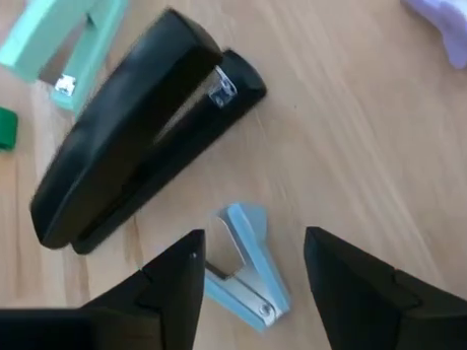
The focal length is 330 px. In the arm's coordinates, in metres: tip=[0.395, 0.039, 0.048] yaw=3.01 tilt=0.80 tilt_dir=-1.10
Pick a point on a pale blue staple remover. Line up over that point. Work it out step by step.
Pale blue staple remover: at (246, 279)
Where the gripper would land: (300, 250)
Error right in the picture ~ -0.020 m
Error up in the picture ~ -0.013 m
Picture right, in the arm's axes = (cos(yaw), sin(yaw)) = (cos(3.01), sin(3.01)) = (-0.991, 0.131)
Picture up, in the arm's axes = (-sin(yaw), cos(yaw)) = (-0.131, -0.991)
Move = error right * picture right + error up * picture up = -0.020 * (-0.991, 0.131) + (-0.013) * (-0.131, -0.991) = (0.022, 0.010) m
Target = tip + move = (0.395, 0.039) + (0.022, 0.010) = (0.417, 0.049) m
Length of the move = sqrt(0.022**2 + 0.010**2) = 0.024 m
Lined up before moving (within 0.02 m)? 0.024 >= 0.02, so no
